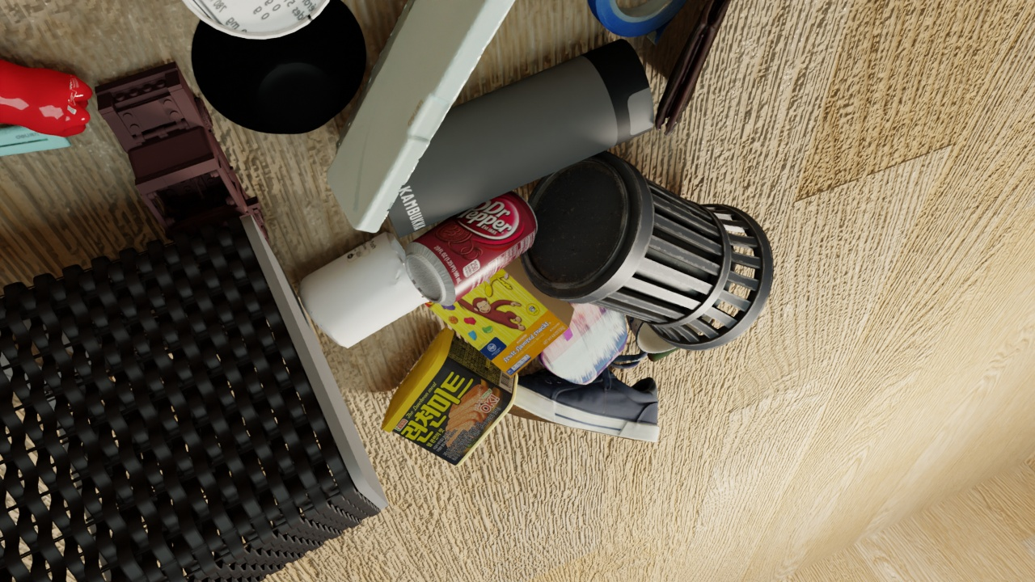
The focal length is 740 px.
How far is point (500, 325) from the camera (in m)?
0.725
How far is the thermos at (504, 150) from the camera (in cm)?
62.6
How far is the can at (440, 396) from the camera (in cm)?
84.1
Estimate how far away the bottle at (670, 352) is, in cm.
104.0
